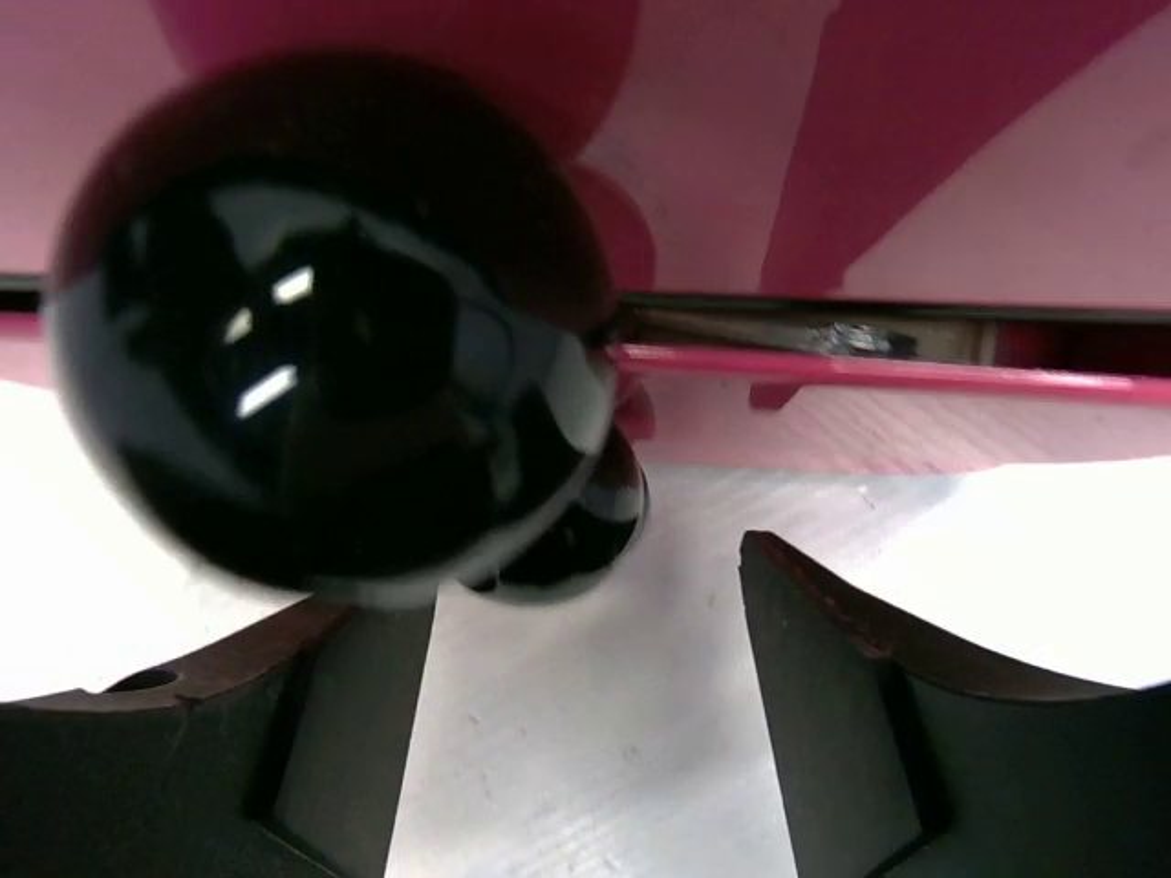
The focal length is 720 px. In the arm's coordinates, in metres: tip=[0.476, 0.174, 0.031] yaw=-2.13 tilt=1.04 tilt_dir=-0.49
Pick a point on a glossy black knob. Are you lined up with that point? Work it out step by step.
Glossy black knob: pixel (332, 269)
Where the gripper would land if it went straight down: (605, 563)
Error right in the image ≈ -0.007 m
Error up in the image ≈ 0.019 m
Image right, in the arm's axes = (cos(yaw), sin(yaw)) = (cos(-2.13), sin(-2.13)) = (-0.531, -0.848)
Image up, in the arm's axes = (-sin(yaw), cos(yaw)) = (0.848, -0.531)
Move = error right · image right + error up · image up = -0.007 · (-0.531, -0.848) + 0.019 · (0.848, -0.531) = (0.020, -0.004) m
New position = tip + move = (0.476, 0.174) + (0.020, -0.004) = (0.496, 0.170) m
Distance to move = √(0.020² + (-0.004)²) = 0.02040 m
Lined up (within 0.02 m)? 0.02040 ≥ 0.02, so no
